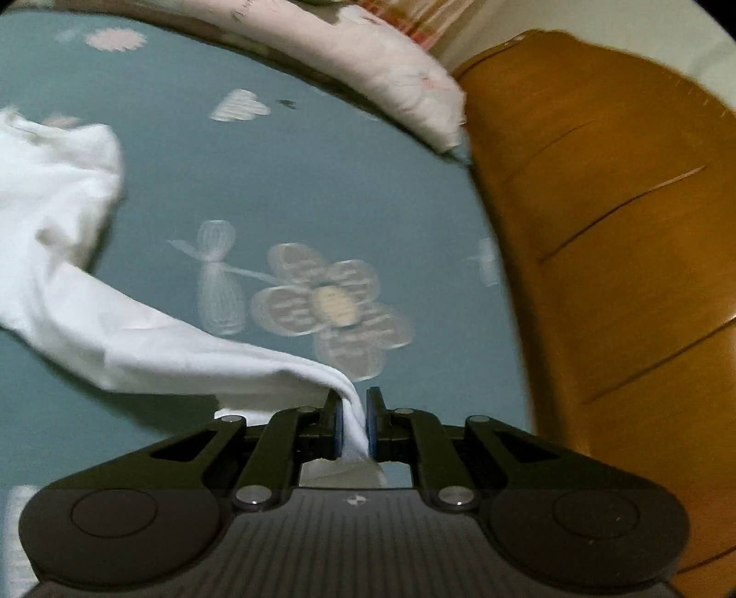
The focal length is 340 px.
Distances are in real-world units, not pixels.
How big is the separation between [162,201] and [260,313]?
0.157m

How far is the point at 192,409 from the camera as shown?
0.194 meters

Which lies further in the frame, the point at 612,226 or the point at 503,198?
the point at 503,198

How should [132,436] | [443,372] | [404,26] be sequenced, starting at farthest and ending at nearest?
[404,26] > [443,372] > [132,436]

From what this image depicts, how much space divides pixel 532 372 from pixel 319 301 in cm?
33.1

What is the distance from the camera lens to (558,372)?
404 mm

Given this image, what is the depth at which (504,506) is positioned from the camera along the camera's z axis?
51 mm

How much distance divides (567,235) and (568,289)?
105mm

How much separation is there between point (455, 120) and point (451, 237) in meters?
0.395

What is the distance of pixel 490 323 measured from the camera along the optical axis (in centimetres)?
47.1

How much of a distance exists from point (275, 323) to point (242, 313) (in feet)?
0.098

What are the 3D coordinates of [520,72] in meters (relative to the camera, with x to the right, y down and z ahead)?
(0.516, -0.775, 0.791)

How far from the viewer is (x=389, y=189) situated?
52.4 cm

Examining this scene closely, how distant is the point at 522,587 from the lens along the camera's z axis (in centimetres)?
3.2

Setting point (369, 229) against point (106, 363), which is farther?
point (369, 229)

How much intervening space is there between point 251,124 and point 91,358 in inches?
16.27

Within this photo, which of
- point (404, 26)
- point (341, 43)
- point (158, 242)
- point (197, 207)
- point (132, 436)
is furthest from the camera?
point (404, 26)

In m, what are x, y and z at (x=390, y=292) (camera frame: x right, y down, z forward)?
(0.037, -0.028, 0.392)

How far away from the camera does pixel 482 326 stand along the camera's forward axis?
0.456 metres

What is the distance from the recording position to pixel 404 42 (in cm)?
65.6

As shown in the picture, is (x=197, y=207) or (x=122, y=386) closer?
(x=122, y=386)

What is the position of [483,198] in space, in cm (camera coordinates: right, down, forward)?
(28.6, -26.9, 71.6)

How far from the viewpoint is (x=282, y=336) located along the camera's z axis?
288 millimetres
